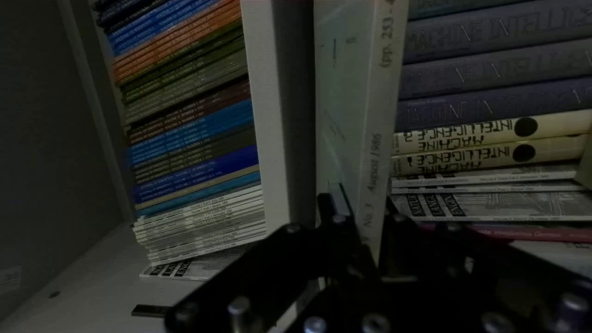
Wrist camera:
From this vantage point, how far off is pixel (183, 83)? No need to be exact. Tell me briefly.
It's about 40 cm away.

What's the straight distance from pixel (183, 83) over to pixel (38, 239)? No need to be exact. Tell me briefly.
Around 35 cm, point to point.

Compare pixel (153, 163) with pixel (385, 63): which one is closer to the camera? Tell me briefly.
Pixel (385, 63), it seems.

